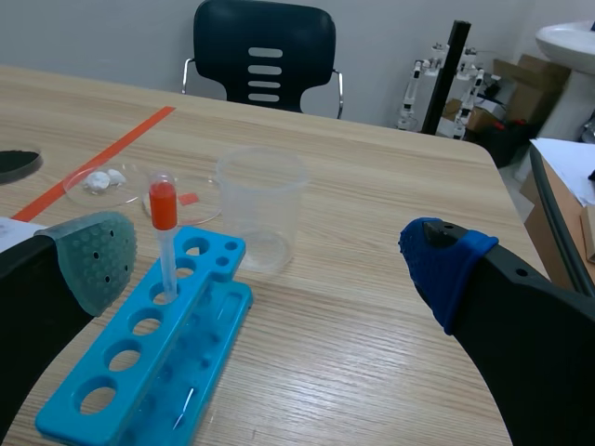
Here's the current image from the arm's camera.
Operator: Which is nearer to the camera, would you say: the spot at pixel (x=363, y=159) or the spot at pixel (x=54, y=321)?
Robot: The spot at pixel (x=54, y=321) is in front.
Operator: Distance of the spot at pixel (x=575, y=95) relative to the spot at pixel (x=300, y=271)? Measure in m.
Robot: Just about 2.174 m.
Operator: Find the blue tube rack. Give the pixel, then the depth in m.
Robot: (x=139, y=371), 0.179 m
